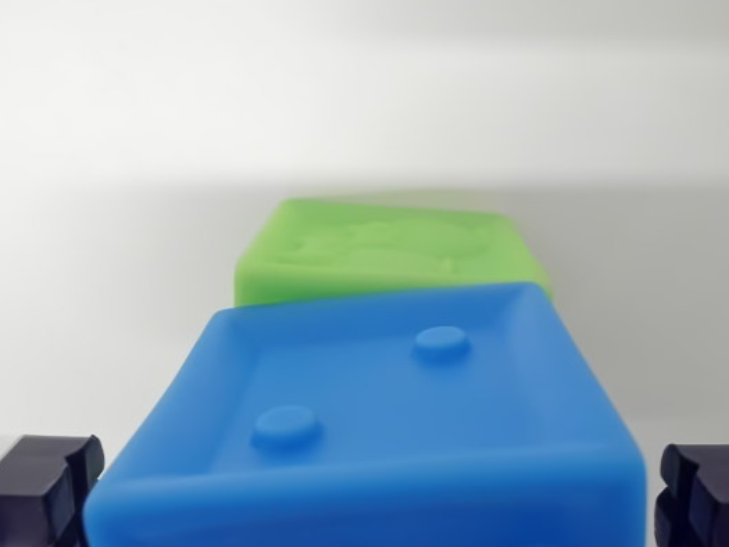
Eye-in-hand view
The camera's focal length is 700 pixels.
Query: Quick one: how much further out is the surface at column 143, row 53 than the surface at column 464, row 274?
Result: 3 cm
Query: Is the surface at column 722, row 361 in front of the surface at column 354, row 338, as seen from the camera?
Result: No
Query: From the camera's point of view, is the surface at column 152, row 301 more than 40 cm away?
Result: No
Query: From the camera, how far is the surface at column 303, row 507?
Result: 7 cm
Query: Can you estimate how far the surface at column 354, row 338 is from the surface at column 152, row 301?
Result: 8 cm
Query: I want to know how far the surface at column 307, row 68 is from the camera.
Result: 15 cm
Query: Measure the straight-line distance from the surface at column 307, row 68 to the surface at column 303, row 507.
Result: 11 cm
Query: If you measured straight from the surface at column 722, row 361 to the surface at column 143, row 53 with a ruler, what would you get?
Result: 15 cm
